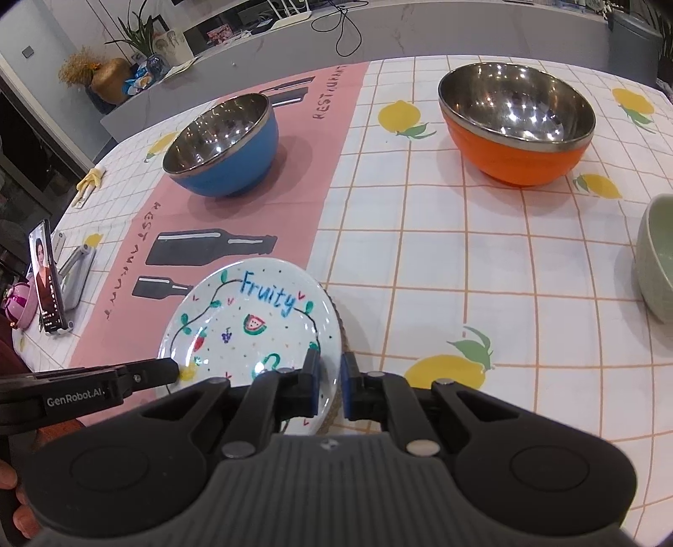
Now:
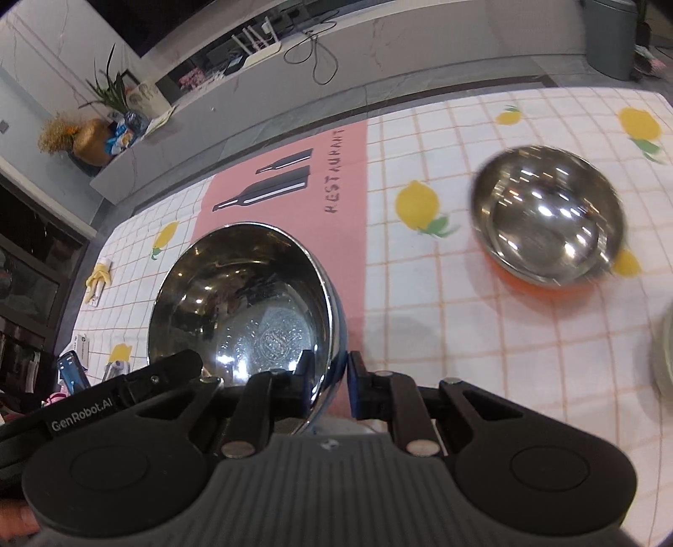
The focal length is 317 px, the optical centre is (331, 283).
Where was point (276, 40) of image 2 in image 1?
[308, 10]
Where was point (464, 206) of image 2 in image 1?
[443, 119]
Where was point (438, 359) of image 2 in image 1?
[395, 230]
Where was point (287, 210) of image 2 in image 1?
[278, 117]
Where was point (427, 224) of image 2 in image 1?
[405, 129]
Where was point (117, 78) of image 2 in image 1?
[148, 21]
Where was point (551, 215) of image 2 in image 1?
[521, 118]
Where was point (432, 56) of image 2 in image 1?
[454, 49]
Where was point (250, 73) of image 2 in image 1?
[277, 34]
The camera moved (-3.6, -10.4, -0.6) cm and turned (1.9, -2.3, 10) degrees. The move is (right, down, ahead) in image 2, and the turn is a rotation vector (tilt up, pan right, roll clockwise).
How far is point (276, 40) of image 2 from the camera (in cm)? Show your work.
In image 1: (308, 10)
Lens distortion: too large to triangulate
Depth by eye ≈ 115.9 cm
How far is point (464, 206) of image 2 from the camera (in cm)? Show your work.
In image 1: (443, 119)
Lens distortion: too large to triangulate
Depth by eye ≈ 29.4 cm
